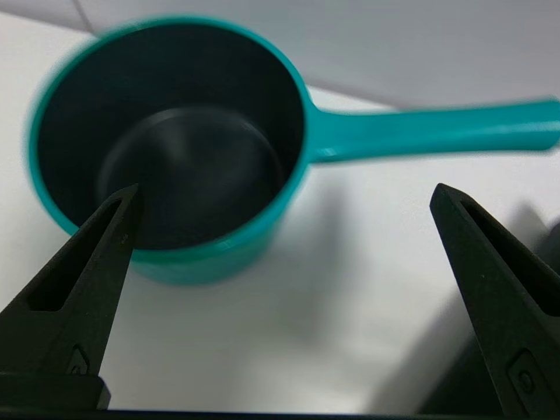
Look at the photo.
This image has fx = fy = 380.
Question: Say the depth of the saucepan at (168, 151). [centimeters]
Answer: It's about 21.1 cm away.

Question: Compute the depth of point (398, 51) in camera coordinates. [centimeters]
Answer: Around 20.8 cm.

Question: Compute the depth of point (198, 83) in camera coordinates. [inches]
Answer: The depth is 7.8 in.

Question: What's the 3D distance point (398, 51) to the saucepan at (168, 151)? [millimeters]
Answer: Roughly 137 mm.

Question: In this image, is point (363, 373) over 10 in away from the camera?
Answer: no

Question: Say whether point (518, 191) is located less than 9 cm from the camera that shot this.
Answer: no

